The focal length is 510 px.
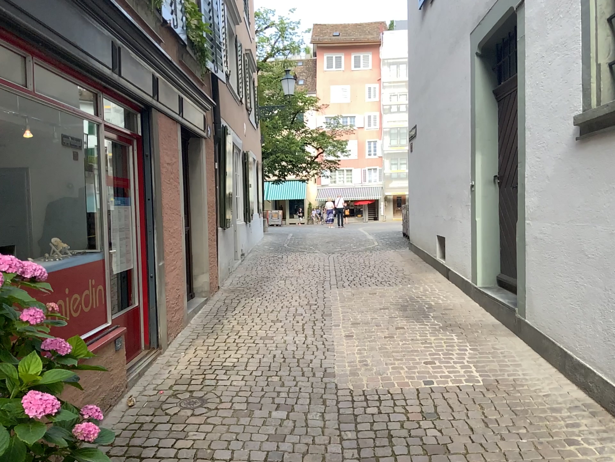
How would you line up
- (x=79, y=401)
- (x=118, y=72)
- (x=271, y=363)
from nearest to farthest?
(x=79, y=401), (x=118, y=72), (x=271, y=363)

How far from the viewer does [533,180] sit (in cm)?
428

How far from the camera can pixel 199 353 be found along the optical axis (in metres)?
4.43

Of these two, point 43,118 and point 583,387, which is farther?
point 43,118

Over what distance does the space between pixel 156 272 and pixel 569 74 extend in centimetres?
362

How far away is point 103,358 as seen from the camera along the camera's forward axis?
3291 mm

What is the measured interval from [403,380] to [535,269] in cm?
152

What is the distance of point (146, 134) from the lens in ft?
14.4

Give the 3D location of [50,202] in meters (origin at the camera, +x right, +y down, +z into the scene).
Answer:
(-2.22, -0.26, 4.50)

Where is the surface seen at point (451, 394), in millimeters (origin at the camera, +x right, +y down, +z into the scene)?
(1014, 1109, 3475)

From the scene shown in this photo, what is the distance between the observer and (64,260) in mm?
3312

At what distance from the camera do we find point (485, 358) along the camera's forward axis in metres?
4.10

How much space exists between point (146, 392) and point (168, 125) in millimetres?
2516

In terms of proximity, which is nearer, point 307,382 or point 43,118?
point 307,382

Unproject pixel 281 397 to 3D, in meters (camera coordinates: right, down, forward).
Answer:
(-0.15, 1.14, 3.53)

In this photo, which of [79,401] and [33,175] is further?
[33,175]

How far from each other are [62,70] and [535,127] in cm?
353

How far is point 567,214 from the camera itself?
11.9ft

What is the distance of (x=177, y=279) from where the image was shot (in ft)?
16.4

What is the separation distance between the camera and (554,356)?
3875mm

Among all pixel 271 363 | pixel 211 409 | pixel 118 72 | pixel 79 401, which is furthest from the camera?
pixel 271 363

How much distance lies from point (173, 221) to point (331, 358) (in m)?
1.98

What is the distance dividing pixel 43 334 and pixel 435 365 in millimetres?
3093
